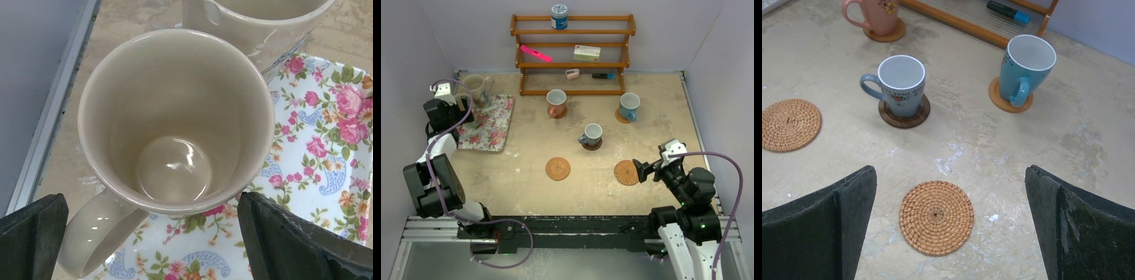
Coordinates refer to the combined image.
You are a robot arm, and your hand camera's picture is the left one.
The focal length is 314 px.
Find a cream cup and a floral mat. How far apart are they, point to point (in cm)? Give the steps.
Cream cup: at (178, 122), depth ≈ 24.2 cm
Floral mat: at (323, 152), depth ≈ 28.7 cm
Gap in the image plane ≈ 13.7 cm
Depth gap = 28.7 − 24.2 = 4.5 cm
Total distance = √(gap in the image plane² + depth gap²) = √(13.7² + 4.5²) = 14.4 cm
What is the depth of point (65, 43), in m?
0.35
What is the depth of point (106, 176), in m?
0.14
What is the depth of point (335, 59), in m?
0.32
